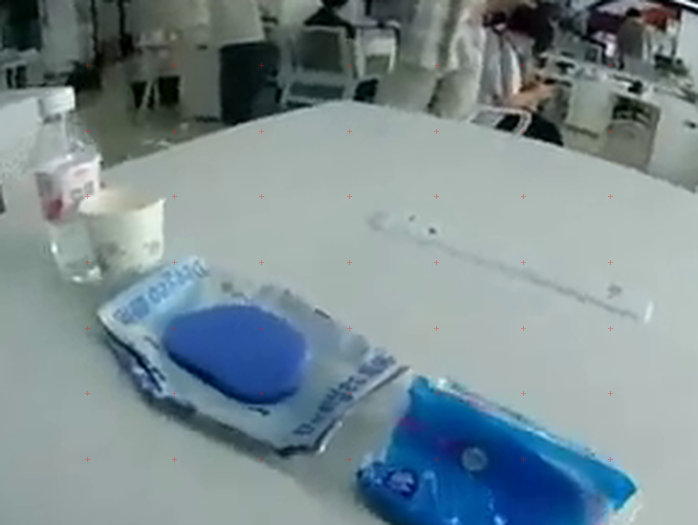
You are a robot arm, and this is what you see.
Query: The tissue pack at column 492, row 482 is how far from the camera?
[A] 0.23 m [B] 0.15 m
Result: [A]
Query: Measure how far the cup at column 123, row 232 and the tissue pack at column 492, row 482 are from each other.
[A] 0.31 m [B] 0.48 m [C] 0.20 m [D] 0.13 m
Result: [A]
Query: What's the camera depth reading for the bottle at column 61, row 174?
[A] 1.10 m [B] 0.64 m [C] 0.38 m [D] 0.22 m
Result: [C]
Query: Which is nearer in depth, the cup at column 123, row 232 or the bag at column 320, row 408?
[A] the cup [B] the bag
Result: [B]
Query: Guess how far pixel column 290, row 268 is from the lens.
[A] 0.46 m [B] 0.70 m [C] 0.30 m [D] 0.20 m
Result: [A]
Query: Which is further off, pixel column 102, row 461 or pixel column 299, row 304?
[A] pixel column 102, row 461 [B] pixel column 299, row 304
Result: [B]
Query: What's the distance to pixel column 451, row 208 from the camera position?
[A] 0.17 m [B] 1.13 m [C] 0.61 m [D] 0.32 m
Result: [C]
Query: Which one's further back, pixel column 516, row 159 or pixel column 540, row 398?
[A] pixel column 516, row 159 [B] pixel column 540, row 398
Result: [A]
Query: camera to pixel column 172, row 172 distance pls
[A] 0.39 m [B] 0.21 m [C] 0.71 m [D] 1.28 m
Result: [C]
